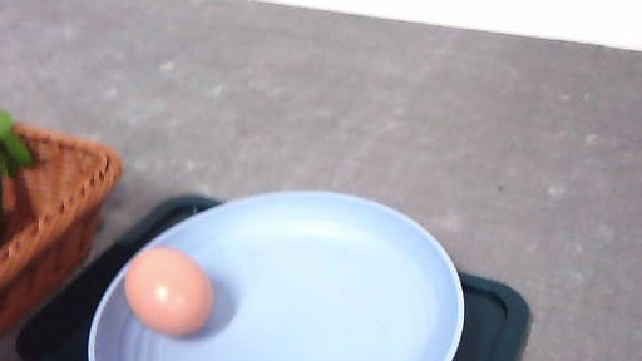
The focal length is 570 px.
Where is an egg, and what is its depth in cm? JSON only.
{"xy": [168, 288], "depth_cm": 29.9}
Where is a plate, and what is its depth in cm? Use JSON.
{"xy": [336, 288], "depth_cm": 34.5}
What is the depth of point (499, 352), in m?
0.31
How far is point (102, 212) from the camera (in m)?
0.42
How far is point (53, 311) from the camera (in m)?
0.34
